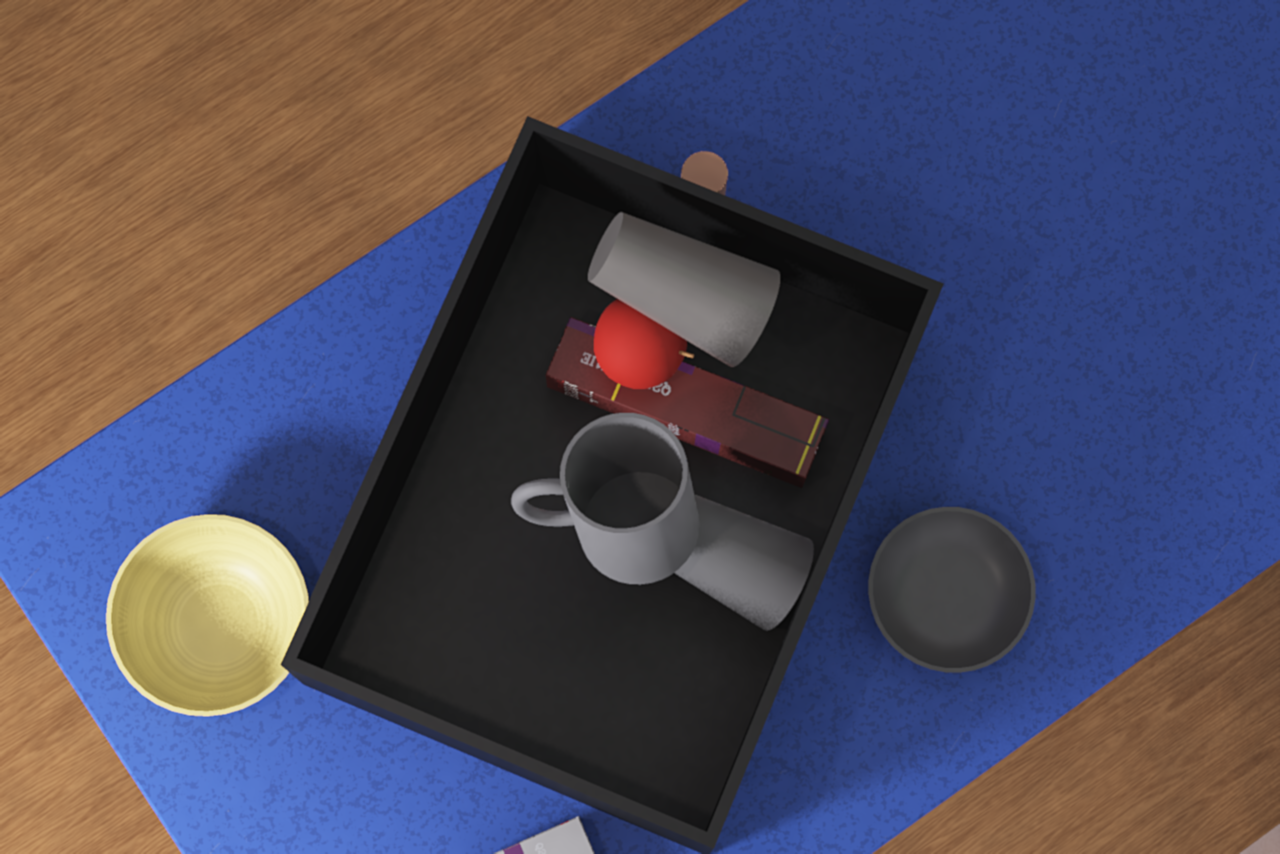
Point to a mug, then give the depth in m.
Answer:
(623, 493), 1.646 m

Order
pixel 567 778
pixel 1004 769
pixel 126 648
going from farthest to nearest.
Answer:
pixel 1004 769, pixel 126 648, pixel 567 778

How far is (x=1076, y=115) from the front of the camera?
5.897ft

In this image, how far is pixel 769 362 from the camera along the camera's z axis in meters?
1.755

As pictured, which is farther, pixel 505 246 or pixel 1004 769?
pixel 1004 769

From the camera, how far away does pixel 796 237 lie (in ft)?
5.427

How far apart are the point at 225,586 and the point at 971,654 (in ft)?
1.690

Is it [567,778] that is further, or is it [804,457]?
[804,457]

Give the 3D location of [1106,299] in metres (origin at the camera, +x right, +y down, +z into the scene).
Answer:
(0.332, -0.091, 1.769)

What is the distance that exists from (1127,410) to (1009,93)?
247 millimetres

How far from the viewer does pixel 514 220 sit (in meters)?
1.739

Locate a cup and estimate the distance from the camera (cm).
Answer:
[686, 286], 161.0 cm

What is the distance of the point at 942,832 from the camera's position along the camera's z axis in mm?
2375

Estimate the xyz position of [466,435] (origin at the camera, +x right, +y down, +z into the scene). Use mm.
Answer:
(-121, 6, 1742)

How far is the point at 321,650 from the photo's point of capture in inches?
65.88

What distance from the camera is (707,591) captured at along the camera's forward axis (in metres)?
1.668

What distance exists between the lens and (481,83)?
8.295ft

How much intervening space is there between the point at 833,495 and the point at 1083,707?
0.760 m

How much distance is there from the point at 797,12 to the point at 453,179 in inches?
29.90
